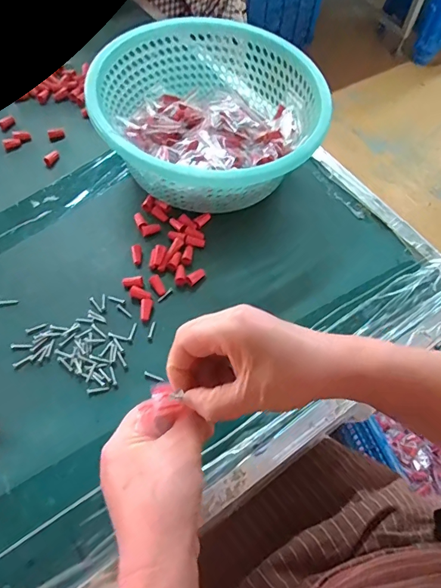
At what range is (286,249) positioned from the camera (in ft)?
1.671

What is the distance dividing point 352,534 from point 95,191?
0.480 meters

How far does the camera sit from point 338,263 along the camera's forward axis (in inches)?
19.66

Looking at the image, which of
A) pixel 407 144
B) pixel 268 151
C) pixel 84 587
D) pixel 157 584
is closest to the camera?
pixel 157 584

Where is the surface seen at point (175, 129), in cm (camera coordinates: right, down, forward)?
(-5.4, -19.8, 50.2)

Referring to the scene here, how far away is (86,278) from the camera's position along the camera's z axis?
46.9 cm

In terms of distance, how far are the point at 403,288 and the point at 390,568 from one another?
273 mm

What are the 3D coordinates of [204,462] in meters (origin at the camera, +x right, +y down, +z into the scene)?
(-0.014, 0.150, 0.370)

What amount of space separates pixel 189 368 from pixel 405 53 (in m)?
2.302

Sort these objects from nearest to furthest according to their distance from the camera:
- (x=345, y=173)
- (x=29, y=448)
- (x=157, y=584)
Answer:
(x=157, y=584) → (x=29, y=448) → (x=345, y=173)

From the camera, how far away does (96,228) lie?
1.659 ft

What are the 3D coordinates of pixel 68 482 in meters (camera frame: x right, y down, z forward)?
(-0.133, 0.165, 0.364)

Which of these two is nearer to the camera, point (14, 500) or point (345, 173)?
point (14, 500)

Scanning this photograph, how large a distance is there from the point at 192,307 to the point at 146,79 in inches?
12.73

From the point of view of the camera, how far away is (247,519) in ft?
1.354

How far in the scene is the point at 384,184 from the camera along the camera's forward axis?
168.8 centimetres

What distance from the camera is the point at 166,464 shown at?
0.266 meters

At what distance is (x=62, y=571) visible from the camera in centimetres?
33.3

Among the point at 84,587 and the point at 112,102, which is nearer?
the point at 84,587

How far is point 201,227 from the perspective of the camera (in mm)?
504

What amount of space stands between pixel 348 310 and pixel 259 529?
23.9cm

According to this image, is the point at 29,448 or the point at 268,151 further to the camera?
the point at 268,151

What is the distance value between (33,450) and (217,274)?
259 millimetres
